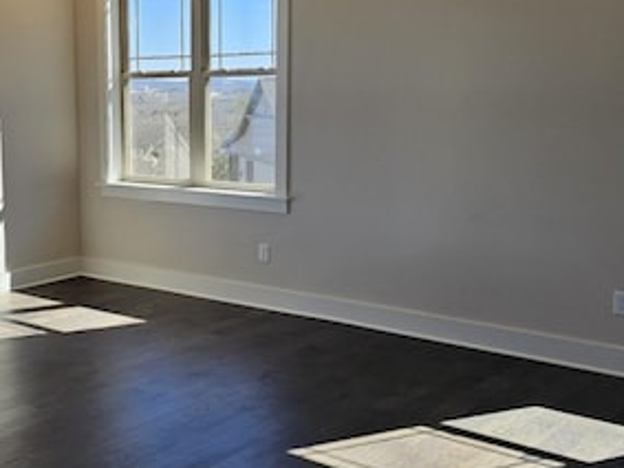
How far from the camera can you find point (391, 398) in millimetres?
4233

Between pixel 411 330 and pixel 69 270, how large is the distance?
2794mm

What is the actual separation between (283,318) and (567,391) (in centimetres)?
178

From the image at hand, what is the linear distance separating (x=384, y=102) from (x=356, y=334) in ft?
4.40

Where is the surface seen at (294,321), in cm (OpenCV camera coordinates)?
(-12, 53, 553)

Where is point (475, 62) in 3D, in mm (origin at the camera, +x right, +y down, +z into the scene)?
(851, -917, 4886)

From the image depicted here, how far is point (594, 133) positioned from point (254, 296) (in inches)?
92.3

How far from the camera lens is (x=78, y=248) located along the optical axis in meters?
6.75

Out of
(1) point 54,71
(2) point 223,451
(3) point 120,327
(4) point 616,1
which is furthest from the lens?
(1) point 54,71

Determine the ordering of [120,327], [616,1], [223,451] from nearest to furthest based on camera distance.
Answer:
[223,451]
[616,1]
[120,327]

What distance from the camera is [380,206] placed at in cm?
532

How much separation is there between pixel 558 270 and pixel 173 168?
2777 millimetres

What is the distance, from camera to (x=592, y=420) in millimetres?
4077

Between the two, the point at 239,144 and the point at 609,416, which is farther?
the point at 239,144

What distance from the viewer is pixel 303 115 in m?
5.52

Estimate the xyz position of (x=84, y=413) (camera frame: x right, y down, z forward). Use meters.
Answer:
(-1.00, 0.79, 3.87)

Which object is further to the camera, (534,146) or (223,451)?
(534,146)

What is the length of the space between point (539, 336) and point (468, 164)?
3.17 ft

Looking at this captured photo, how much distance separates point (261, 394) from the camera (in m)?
4.22

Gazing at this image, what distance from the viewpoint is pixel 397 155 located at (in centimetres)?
521

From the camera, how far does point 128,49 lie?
6.36 metres

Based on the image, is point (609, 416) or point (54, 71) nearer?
point (609, 416)

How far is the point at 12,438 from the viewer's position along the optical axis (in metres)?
3.58
